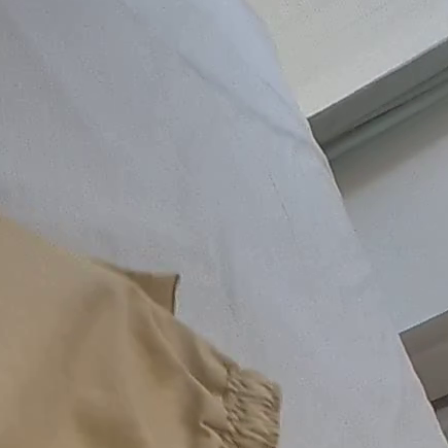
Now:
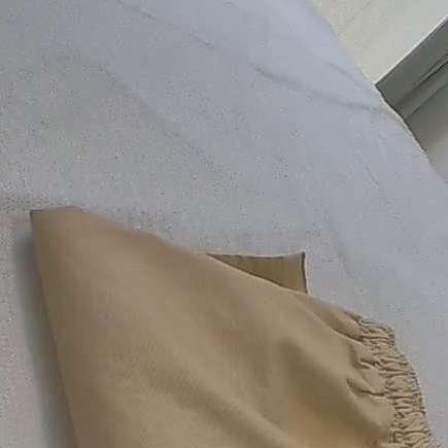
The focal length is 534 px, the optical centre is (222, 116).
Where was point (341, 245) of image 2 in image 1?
[230, 276]
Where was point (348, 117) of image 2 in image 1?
[271, 141]
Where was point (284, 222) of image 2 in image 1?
[166, 233]
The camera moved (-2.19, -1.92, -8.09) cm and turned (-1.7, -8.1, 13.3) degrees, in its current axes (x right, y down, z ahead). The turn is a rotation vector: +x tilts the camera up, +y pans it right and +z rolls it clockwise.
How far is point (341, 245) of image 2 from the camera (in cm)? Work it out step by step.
Same point in image 1: (230, 276)
Lens distortion: small
With the camera's turn undone = (230, 276) rotated by (1.7, 8.1, -13.3) degrees = (340, 247)
Parallax in y = 247 - 245 = 2 px, too small to triangulate
Estimated depth ≈ 51.2 cm
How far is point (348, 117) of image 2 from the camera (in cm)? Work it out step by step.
Same point in image 1: (271, 141)
Lens distortion: small
With the camera's turn undone = (271, 141) rotated by (1.7, 8.1, -13.3) degrees = (351, 105)
Parallax in y = 105 - 117 = -12 px
Pixels from centre = 105 - 116 = -11 px
Depth = (focal length · move down - pixels from centre · move ahead) / parallax = (534 · (-1.92) - (-11) · (-8.09)) / (-12) = (-1025.28 - 88.99) / (-12) = -1114.27 / (-12) = 92.9 cm
